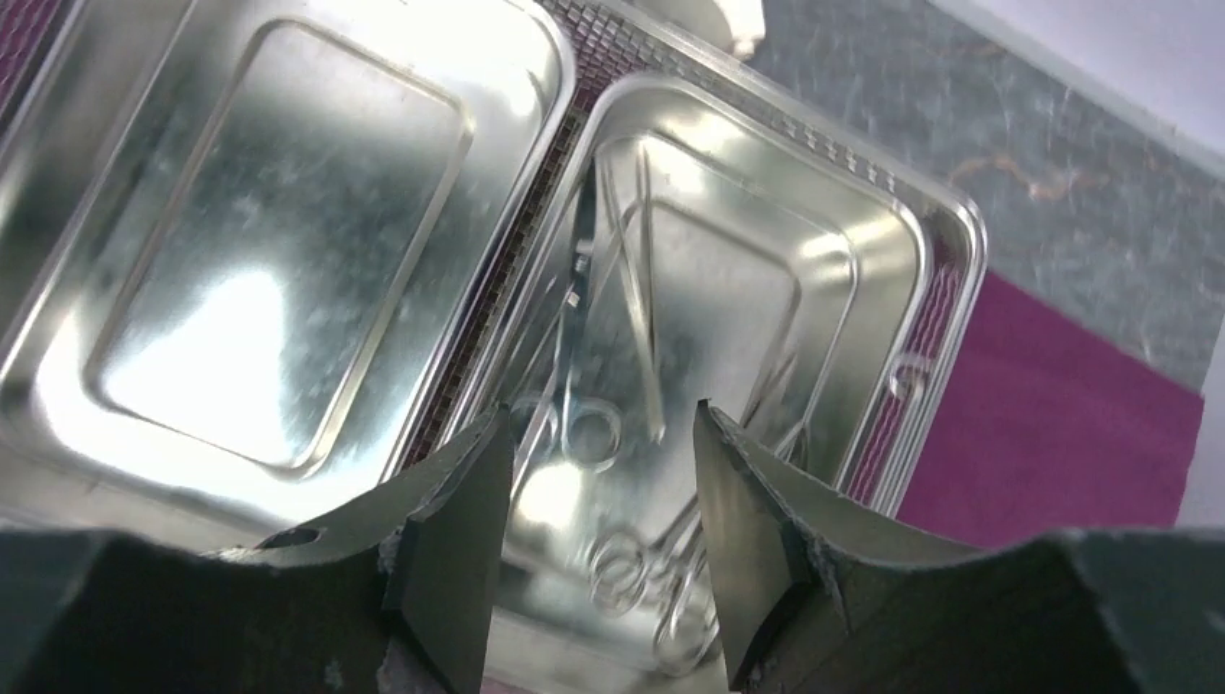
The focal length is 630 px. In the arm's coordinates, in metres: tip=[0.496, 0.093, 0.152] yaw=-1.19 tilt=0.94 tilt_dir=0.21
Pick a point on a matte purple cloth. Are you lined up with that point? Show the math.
Matte purple cloth: pixel (1061, 441)
Where the gripper would land, going straight down: (541, 397)
Offset right in the image ≈ 0.286 m
Offset up in the image ≈ -0.027 m
Image right, in the arm's axes = (cos(yaw), sin(yaw)) = (cos(-1.19), sin(-1.19)) = (0.372, -0.928)
Image up, in the arm's axes = (-sin(yaw), cos(yaw)) = (0.928, 0.372)
Move = offset right × image right + offset up × image up = 0.286 × (0.372, -0.928) + (-0.027) × (0.928, 0.372) = (0.081, -0.275) m
New position = tip + move = (0.496, 0.093) + (0.081, -0.275) = (0.577, -0.182) m
Length of the move = √(0.081² + (-0.275)²) = 0.287 m
Lined up (within 0.02 m)? 0.287 ≥ 0.02, so no
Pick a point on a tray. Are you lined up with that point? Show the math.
Tray: pixel (273, 155)
Where the gripper would land, going straight down: (541, 397)
Offset right in the image ≈ -0.108 m
Offset up in the image ≈ 0.098 m
Image right, in the arm's axes = (cos(yaw), sin(yaw)) = (cos(-1.19), sin(-1.19)) = (0.372, -0.928)
Image up, in the arm's axes = (-sin(yaw), cos(yaw)) = (0.928, 0.372)
Move = offset right × image right + offset up × image up = -0.108 × (0.372, -0.928) + 0.098 × (0.928, 0.372) = (0.051, 0.137) m
New position = tip + move = (0.496, 0.093) + (0.051, 0.137) = (0.547, 0.230) m
Length of the move = √(0.051² + 0.137²) = 0.146 m
Lined up (within 0.02 m)? 0.146 ≥ 0.02, so no
